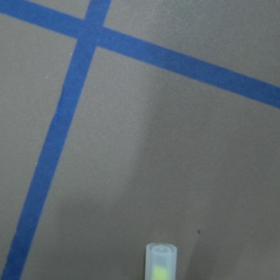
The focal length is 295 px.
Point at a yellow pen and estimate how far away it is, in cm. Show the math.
Pixel: (161, 271)
Edge pixels: (144, 274), (175, 276)
Size in the image = √((175 - 144)² + (276 - 274)²) = 31 px
True size ≈ 1.5 cm
Depth = focal length · true size / size in the image = 295 · 1.5 / 31 = 14.3 cm
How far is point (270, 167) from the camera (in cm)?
15.5
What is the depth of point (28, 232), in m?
0.16
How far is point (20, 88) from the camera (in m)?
0.15
